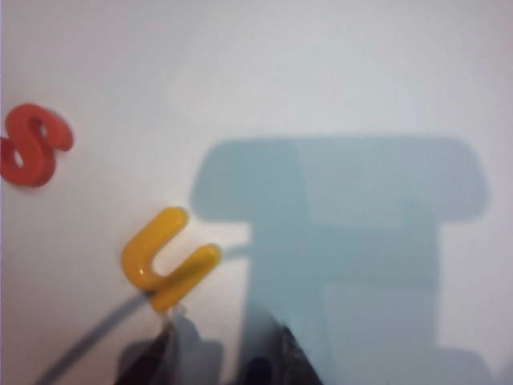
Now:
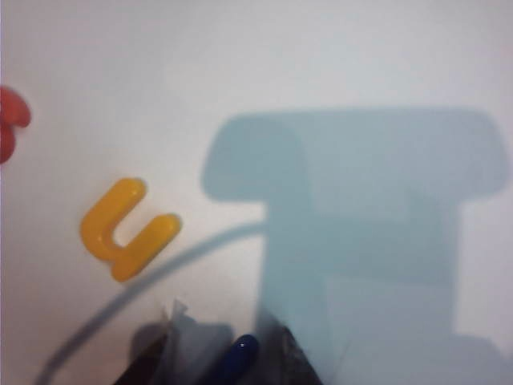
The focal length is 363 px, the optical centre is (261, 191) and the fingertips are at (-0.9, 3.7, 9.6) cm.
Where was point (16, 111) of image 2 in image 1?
[60, 135]
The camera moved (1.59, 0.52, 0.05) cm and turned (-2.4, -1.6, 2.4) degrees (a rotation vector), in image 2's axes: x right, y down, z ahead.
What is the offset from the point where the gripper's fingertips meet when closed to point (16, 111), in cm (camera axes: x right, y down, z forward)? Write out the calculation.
Same point in image 1: (60, 135)
Lens distortion: small
Corrected for the turn = (60, 135) rotated by (2.4, 1.6, -2.4) degrees = (69, 129)
Disparity in x = 69 − 16 = 53 px
Pixels from centre = 69 − 261 = -192 px
Depth = (focal length × move right − pixels from centre × move ahead) / disparity = (363 × 1.59 − (-192) × 0.05) / 53 = (577.17 − (-9.6)) / 53 = 586.77 / 53 = 11.1 cm
Right of the camera = (x − centre x) × depth / focal length = (16 − 261) × 11.1 / 363 = -7.5 cm
Down from the camera = (y − centre y) × depth / focal length = (111 − 191) × 11.1 / 363 = -2.4 cm
From the fingertips = (right, down, depth) − fingertips = (-7.5, -2.4, 11.1) − (-0.9, 3.7, 9.6) = (-6.6, -6.1, 1.5) cm
Between the fingers? no
